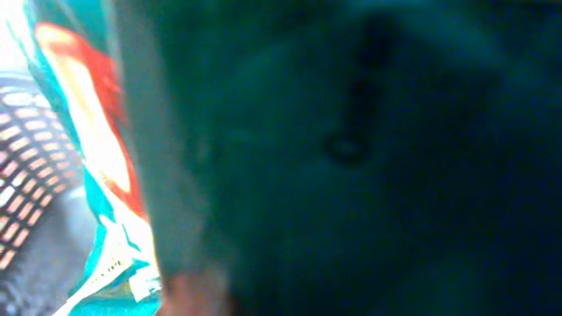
[request] Tell me how far it is between the spot at pixel x=18, y=269 and the spot at pixel x=41, y=239. Give it in metres. Tell me briefly.
[reply] Around 0.050 meters, point to point.
[request] Using depth, how far is the spot at pixel x=38, y=132 from the spot at pixel x=40, y=164? Give it in metres. Tell me briefly.
[reply] About 0.057 meters apart.
[request] Depth to the spot at pixel x=41, y=239, please. Give it in metres. Tell me briefly.
[reply] Looks like 0.462 meters.
[request] Range to the spot at pixel x=22, y=280? Give it in metres. Answer in a sentence.
[reply] The depth is 0.426 meters.
